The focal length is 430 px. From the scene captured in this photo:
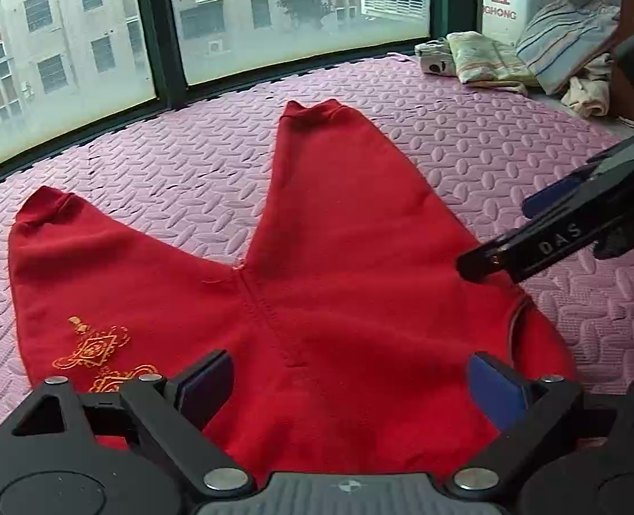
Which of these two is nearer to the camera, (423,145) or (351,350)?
(351,350)

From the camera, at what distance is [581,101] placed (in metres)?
0.486

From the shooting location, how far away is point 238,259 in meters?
0.334

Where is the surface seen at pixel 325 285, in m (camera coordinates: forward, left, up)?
(0.277, -0.005, -0.018)

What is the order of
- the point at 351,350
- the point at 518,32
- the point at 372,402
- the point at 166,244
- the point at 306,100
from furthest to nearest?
1. the point at 518,32
2. the point at 306,100
3. the point at 166,244
4. the point at 351,350
5. the point at 372,402

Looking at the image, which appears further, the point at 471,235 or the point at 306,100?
the point at 306,100

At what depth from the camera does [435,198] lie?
33.4cm

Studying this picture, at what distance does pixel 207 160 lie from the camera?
484mm

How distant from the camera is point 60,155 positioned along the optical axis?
58.2cm

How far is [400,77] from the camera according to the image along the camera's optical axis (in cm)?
66.3

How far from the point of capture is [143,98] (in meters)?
0.677

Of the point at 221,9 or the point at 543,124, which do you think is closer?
the point at 543,124

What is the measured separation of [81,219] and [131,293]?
147 millimetres

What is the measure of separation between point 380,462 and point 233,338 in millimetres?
112

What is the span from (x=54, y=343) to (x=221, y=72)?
603 mm

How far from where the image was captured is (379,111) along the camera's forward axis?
21.50 inches

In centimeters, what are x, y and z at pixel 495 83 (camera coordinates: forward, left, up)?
(58.7, -27.3, 27.1)

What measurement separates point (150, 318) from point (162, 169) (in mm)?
259

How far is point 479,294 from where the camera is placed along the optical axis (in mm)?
245

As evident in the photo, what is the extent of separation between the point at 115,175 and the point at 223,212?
20.6 cm

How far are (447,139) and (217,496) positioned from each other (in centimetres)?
46.8

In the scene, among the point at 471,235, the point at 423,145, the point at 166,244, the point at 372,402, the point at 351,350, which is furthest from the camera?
the point at 423,145

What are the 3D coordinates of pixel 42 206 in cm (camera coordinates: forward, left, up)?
(40.0, 30.3, 5.4)
